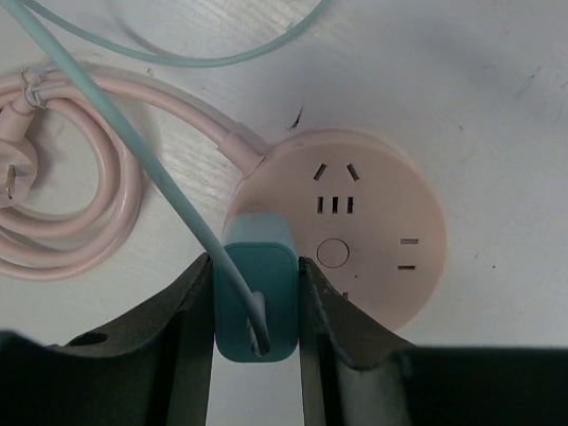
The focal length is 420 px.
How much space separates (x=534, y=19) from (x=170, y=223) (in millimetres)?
192

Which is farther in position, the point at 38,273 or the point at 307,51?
the point at 38,273

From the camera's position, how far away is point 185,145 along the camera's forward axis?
7.78 inches

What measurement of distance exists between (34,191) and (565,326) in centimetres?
29.7

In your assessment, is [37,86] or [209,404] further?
[209,404]

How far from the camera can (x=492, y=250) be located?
219mm

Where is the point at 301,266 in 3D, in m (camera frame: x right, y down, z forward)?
(0.006, 0.018, 0.139)

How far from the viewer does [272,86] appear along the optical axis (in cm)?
18.9

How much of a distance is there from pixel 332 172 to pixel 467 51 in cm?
8.4

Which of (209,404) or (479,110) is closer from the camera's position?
(479,110)

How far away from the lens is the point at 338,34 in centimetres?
18.2

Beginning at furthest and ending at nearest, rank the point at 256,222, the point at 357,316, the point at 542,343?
the point at 542,343, the point at 256,222, the point at 357,316

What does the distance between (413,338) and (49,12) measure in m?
0.245

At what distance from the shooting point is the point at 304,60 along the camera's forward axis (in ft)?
0.610

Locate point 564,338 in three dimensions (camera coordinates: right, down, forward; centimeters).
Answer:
(16.1, 7.2, 23.8)

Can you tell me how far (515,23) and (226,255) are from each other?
0.532 ft

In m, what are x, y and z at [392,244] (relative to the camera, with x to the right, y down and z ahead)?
(0.048, 0.014, 0.185)

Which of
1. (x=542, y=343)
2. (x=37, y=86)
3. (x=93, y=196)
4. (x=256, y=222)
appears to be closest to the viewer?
(x=256, y=222)

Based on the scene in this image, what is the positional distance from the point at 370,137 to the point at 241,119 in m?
0.061

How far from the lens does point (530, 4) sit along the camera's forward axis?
17.9 cm

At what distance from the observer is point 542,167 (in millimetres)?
204

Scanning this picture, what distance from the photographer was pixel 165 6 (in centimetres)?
17.8

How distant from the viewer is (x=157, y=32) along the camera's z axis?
0.181 m
